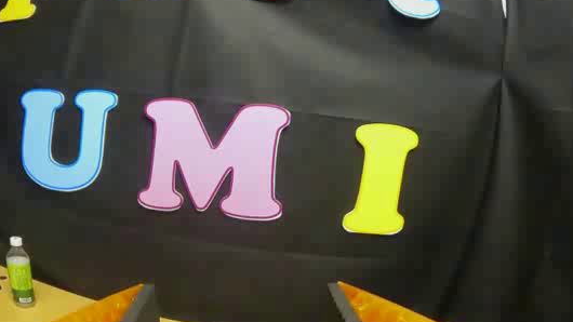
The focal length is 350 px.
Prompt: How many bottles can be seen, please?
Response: Just one bottle

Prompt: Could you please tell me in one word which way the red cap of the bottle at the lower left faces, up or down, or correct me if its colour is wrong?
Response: White

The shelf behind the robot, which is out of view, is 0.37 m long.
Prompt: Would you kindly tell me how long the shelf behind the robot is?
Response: The shelf behind the robot is 0.37 m long.

Prompt: Estimate the distance that separates the spot at (449, 197) and the spot at (523, 306). I need it in centimetres. Just the number.
Response: 42.8

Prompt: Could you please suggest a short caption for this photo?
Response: Colourful letters on a black backdrop

Prompt: Looking at this photo, would you say the spot at (469, 295) is nearer to the camera than the green label located at (20, 272)? Reply YES or NO.
Response: NO.

Prompt: How far are the spot at (302, 101) and the green label located at (20, 272) from each other, in centimetres? Just the number.
Response: 84.4

